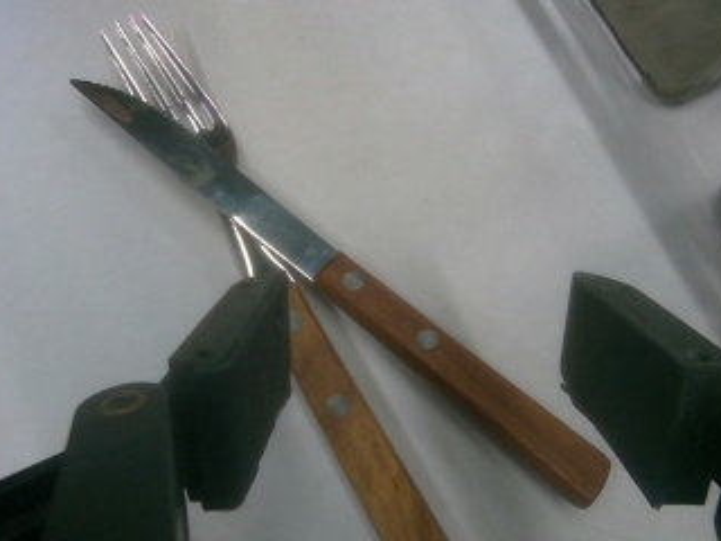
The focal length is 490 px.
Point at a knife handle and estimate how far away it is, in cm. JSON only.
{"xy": [564, 456], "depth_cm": 13.2}
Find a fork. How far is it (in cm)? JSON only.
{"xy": [384, 488], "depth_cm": 13.1}
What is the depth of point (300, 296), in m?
0.14
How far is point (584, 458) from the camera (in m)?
0.13
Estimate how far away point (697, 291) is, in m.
0.15
